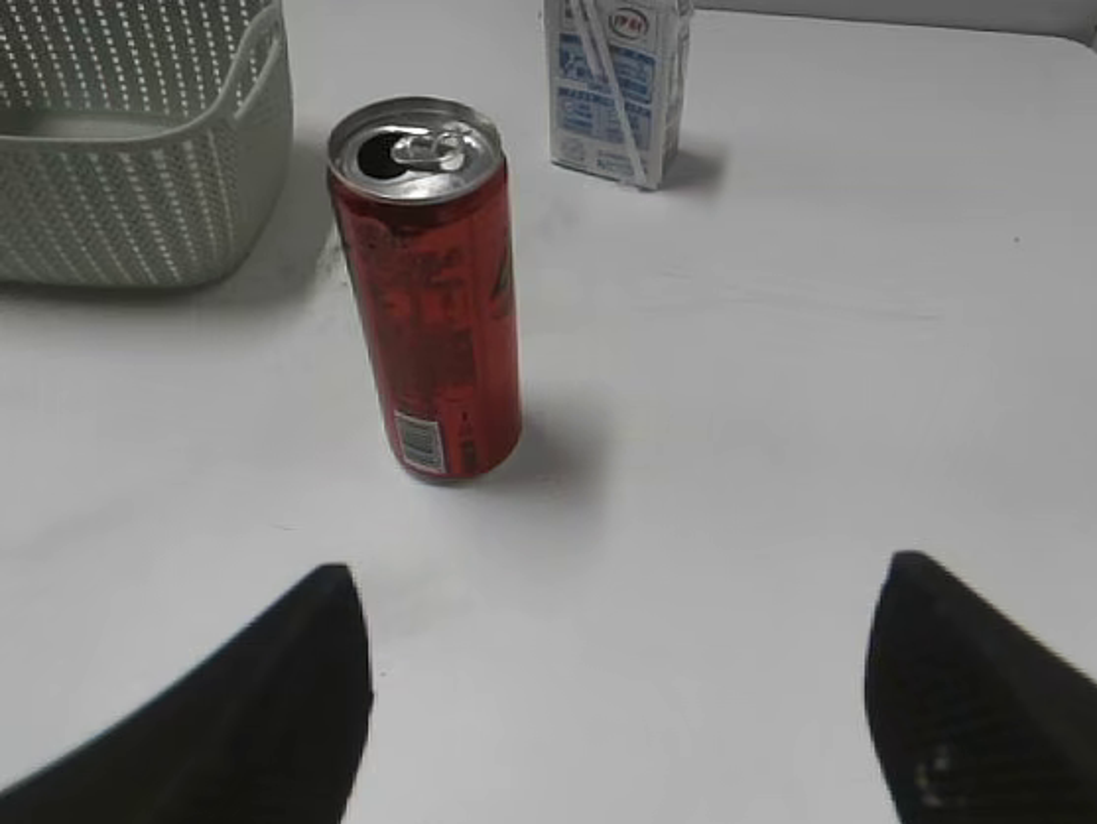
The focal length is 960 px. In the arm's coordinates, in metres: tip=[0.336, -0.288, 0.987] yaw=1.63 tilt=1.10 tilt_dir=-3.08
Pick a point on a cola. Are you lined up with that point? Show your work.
Cola: pixel (428, 292)
Where the gripper would land, going straight down: below the picture
Error right in the picture ≈ -0.058 m
Error up in the picture ≈ 0.171 m
Picture right, in the arm's axes = (cos(yaw), sin(yaw)) = (cos(1.63), sin(1.63)) = (-0.059, 0.998)
Picture up, in the arm's axes = (-sin(yaw), cos(yaw)) = (-0.998, -0.059)
Move = error right * picture right + error up * picture up = -0.058 * (-0.059, 0.998) + 0.171 * (-0.998, -0.059) = (-0.167, -0.068) m
Target = tip + move = (0.336, -0.288) + (-0.167, -0.068) = (0.169, -0.356) m
Distance to move = sqrt((-0.167)^2 + (-0.068)^2) = 0.180 m
Lined up (within 0.02 m)? 0.180 >= 0.02, so no
